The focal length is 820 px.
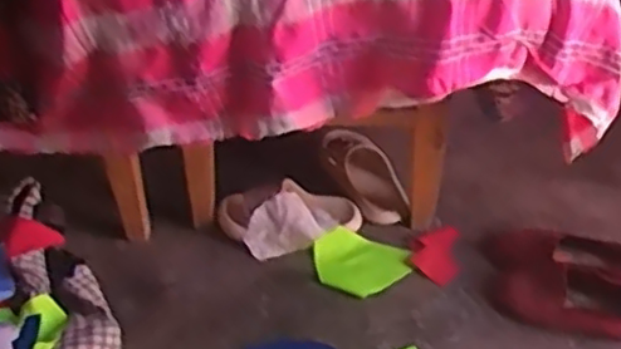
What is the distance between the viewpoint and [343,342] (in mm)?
1177

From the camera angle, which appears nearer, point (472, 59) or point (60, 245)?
point (472, 59)

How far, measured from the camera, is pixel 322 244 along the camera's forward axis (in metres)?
1.28

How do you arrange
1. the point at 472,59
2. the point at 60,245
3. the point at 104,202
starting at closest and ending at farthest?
1. the point at 472,59
2. the point at 60,245
3. the point at 104,202

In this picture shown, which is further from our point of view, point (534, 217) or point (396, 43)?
point (534, 217)

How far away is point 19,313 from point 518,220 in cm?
83.2

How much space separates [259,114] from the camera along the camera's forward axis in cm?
99.9

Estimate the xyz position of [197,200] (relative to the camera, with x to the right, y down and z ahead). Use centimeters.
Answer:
(-17.4, 4.0, 126.1)

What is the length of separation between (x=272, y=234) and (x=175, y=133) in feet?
1.07

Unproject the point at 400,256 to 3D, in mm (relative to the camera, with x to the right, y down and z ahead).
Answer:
(142, 130, 1303)

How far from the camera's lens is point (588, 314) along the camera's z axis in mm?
1198

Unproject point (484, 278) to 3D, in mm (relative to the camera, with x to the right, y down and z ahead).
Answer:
(264, 157, 1258)

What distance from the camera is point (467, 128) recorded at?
1.38m

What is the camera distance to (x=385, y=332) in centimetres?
120.0

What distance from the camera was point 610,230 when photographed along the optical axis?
136.4 cm

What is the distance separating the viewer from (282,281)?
1263mm

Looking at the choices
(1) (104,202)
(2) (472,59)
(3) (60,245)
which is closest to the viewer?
(2) (472,59)

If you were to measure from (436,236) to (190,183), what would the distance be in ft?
1.30

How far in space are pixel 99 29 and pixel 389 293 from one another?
23.42 inches

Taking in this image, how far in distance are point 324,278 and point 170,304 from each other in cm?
23.5

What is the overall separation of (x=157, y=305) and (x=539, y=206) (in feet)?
2.20

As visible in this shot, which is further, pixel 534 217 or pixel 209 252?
pixel 534 217

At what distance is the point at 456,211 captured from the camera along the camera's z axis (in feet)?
4.71
